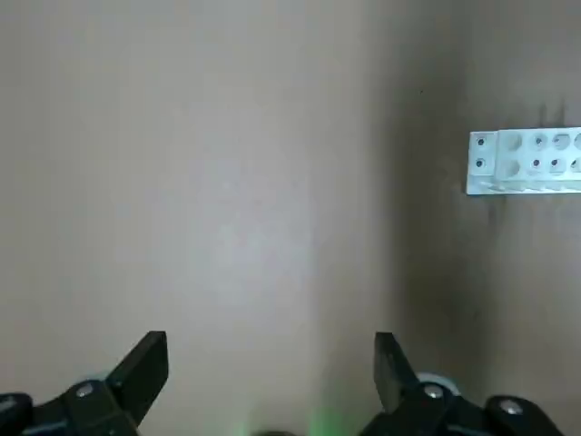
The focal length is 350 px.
Input: Checking: how far is pixel column 50, row 90 from my camera right now (mm)? No need to be exact. Digits only.
Output: 587
Input: Give me the range from the camera to pixel column 454, row 29. I need it in mm. No need to be exact. Digits only.
Output: 526
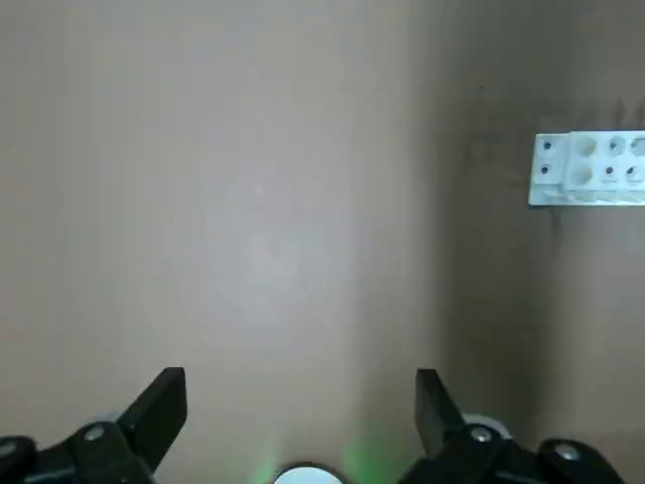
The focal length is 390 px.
Input: Checking: how far is pixel column 87, row 133 from my camera right now (mm)? No need to be exact. Digits only.
Output: 593
Input: Give me the range from the camera to pixel column 568, row 449. I need it in mm. No need to be exact. Digits only.
Output: 88
